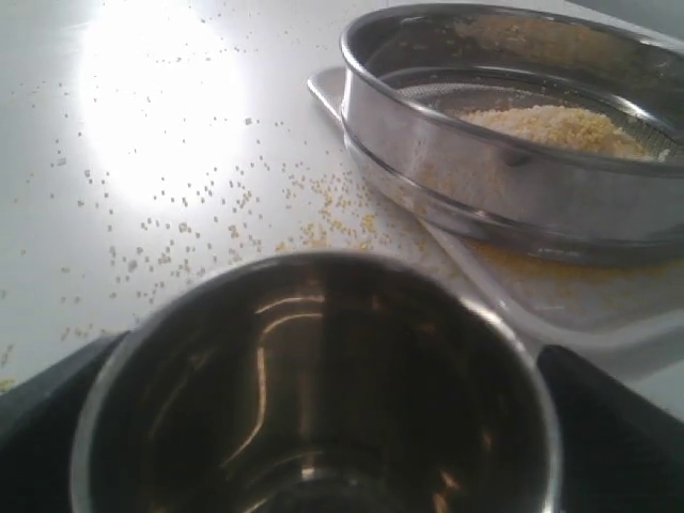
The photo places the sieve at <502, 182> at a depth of 20.3 cm.
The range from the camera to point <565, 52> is 36.6 cm.
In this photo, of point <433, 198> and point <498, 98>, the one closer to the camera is point <433, 198>.
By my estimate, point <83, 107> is 33.7 cm from the camera.
